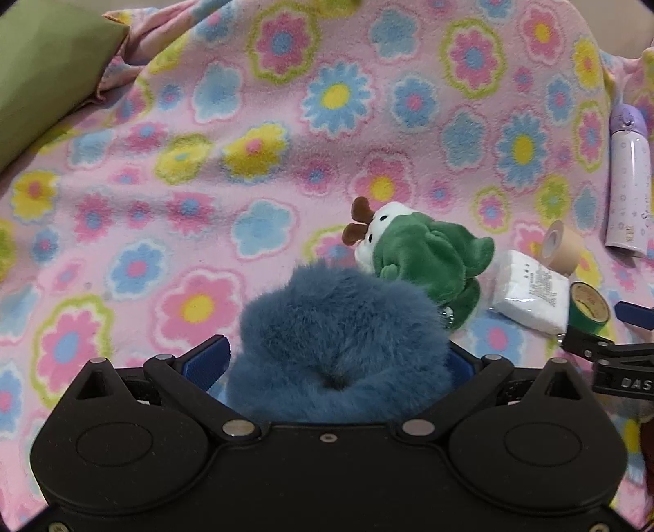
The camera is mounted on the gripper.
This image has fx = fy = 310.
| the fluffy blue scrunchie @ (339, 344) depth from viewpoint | 10.2 centimeters |
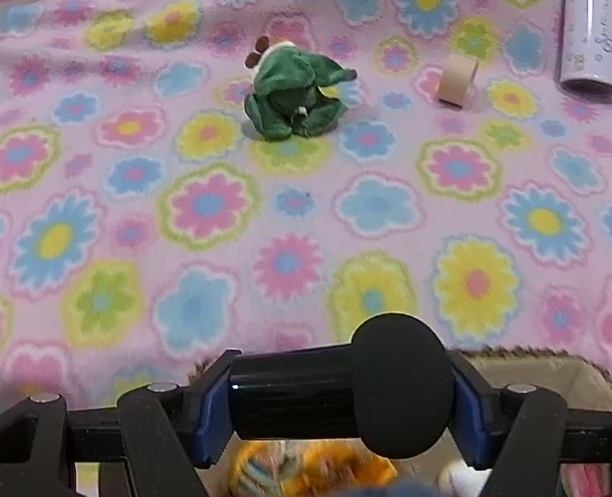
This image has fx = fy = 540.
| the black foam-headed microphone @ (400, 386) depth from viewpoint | 12.1 centimeters |
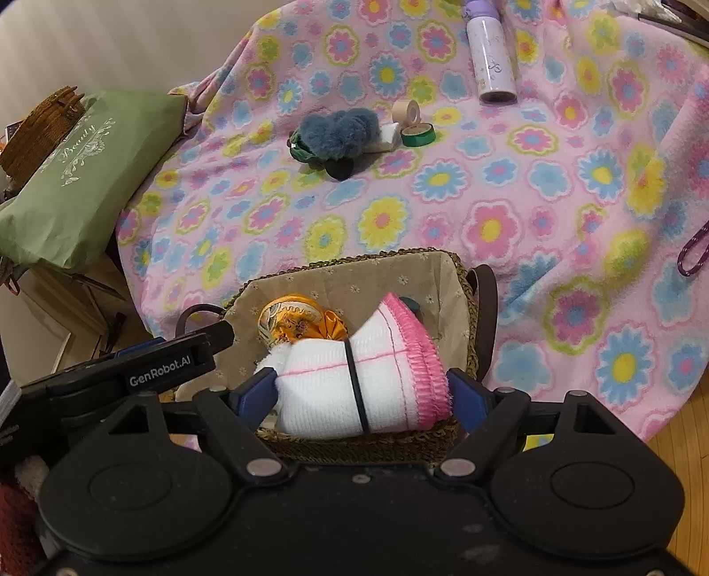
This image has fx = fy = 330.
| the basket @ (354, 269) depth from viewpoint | 32.4 centimeters |
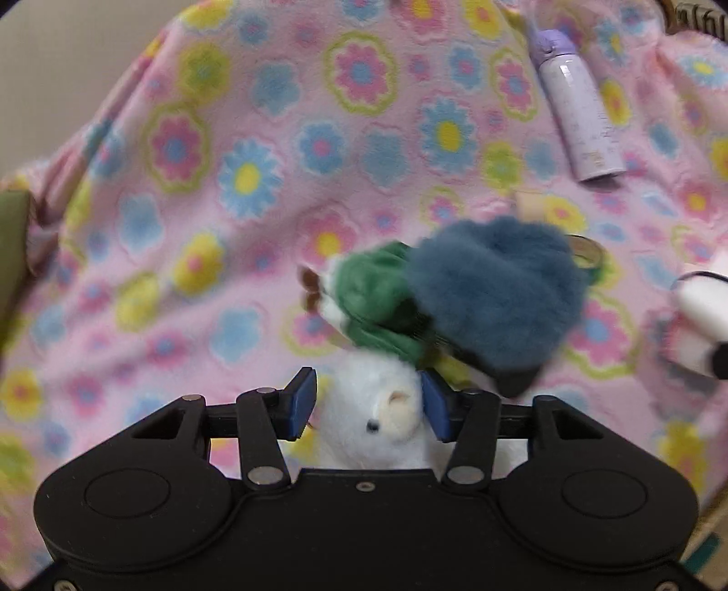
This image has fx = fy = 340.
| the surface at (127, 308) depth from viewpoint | 24.4 centimeters |
